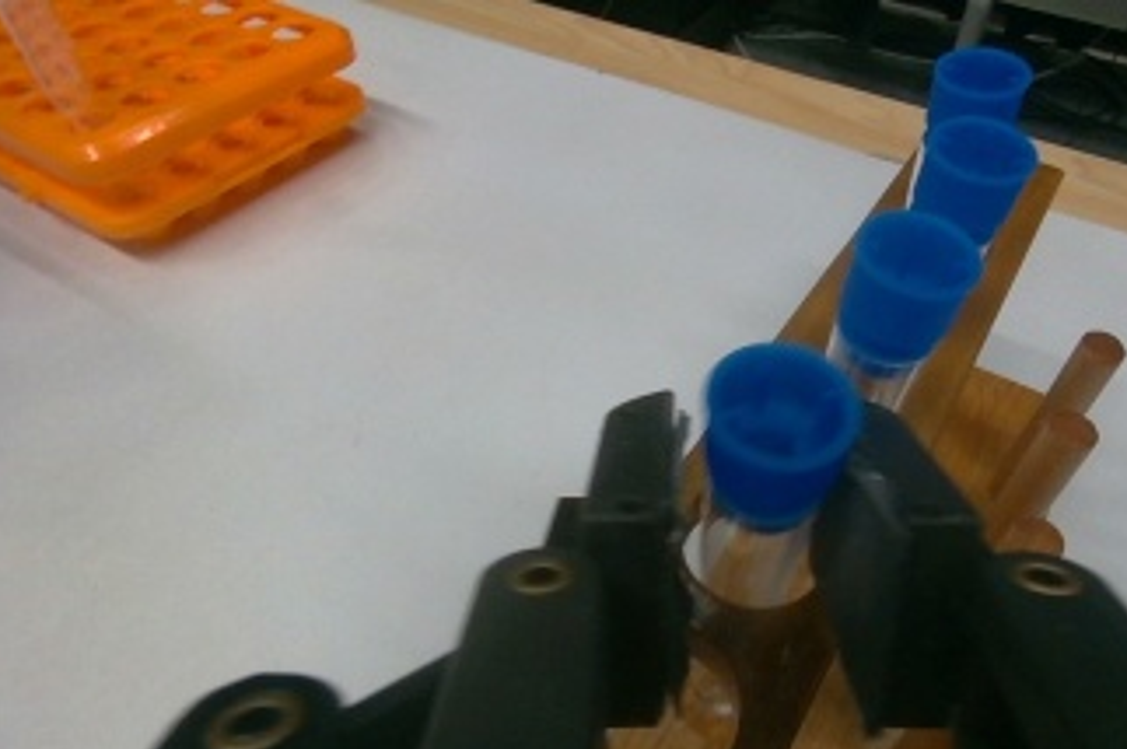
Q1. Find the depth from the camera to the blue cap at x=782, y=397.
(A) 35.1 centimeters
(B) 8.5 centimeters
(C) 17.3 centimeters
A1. B

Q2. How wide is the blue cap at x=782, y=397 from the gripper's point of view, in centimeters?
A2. 1.6 centimeters

